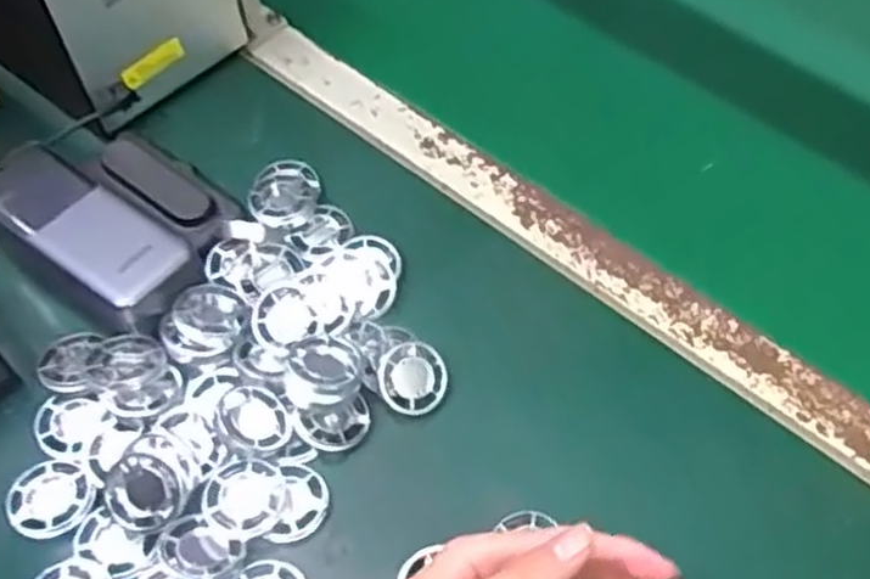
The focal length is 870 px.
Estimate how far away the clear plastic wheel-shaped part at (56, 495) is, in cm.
43.8
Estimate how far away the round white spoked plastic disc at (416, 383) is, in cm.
47.7
